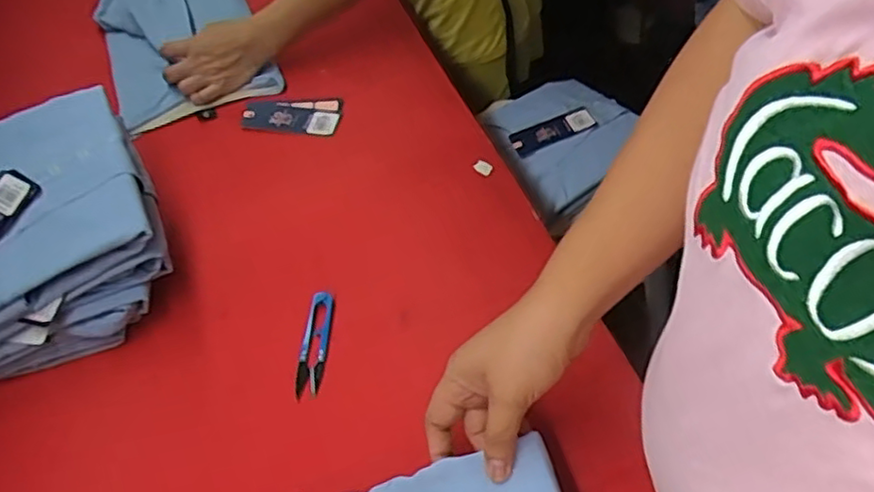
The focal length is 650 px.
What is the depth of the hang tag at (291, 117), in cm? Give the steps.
Edges: (241, 117), (341, 117)
Physical size ≈ 12.3 cm
Size in pixels = 341 − 241 = 100 px
Depth = focal length × physical size ÷ size in pixels = 650 × 12.3 ÷ 100 = 80.0 cm
